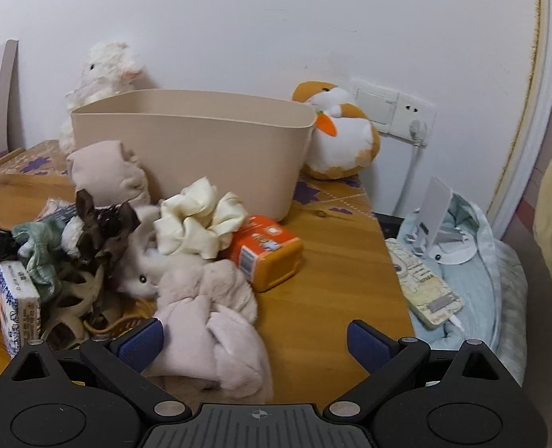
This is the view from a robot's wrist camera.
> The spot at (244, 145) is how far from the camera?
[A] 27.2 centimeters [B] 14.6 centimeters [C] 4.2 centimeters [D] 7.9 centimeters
[A]
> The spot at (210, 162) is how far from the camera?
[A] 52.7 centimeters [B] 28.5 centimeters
[B]
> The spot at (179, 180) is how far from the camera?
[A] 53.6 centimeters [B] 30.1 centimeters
[B]
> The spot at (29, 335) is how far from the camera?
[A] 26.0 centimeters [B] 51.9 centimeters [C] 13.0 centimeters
[C]
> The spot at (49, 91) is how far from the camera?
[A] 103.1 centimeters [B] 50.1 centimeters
[B]
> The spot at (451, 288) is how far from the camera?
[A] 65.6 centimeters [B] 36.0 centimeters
[B]
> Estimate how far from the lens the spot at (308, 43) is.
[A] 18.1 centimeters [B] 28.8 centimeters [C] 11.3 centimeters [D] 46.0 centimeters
[D]
